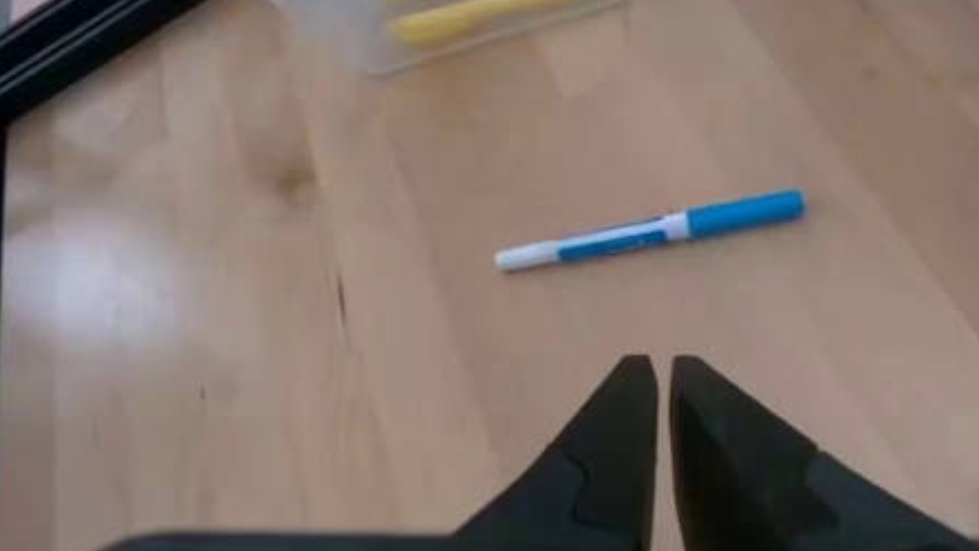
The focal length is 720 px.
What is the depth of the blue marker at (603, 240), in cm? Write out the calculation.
Actual span ≈ 13.6 cm
Opposite edges: (496, 261), (804, 202)
Apparent span = √((804 − 496)² + (261 − 202)²) = 314 px
Depth = focal length × actual span ÷ apparent span = 720 × 13.6 ÷ 314 = 31.2 cm
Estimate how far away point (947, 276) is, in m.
0.268
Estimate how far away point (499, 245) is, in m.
0.338
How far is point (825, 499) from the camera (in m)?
0.065
